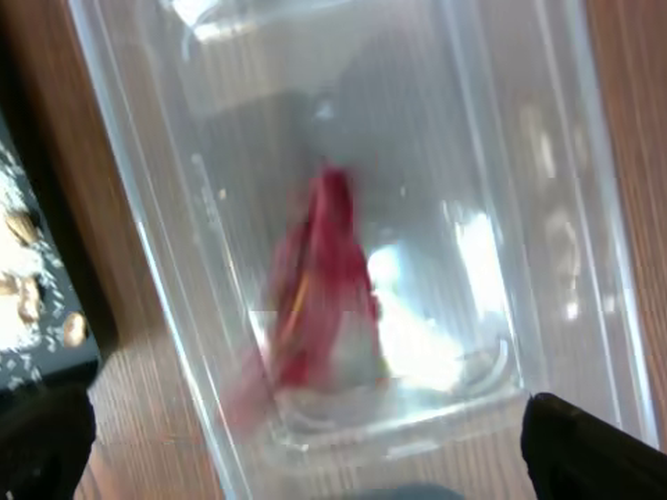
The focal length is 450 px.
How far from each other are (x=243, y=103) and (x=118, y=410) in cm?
21.8

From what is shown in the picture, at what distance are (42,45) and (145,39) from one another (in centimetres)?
6.3

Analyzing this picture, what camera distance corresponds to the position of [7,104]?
0.822ft

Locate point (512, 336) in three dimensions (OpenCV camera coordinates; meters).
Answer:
(0.117, 0.058, 0.304)

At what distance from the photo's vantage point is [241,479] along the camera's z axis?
305mm

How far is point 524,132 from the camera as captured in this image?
28.7 centimetres

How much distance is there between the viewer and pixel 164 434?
0.977 feet

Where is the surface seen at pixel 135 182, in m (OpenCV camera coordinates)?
(-0.124, -0.042, 0.276)

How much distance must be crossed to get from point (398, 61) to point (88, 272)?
0.234m

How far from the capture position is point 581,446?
3.09 inches

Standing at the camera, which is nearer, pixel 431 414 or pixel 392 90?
pixel 392 90

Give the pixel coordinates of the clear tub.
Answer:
(143, 209)

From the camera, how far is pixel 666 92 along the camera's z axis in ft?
0.955

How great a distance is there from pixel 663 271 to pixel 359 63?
241 millimetres

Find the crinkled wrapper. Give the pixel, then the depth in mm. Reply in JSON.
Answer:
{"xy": [323, 297], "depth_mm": 292}

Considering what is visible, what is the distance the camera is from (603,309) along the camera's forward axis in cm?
30.6

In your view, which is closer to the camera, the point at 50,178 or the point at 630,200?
the point at 50,178

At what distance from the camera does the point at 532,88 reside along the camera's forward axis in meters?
0.283
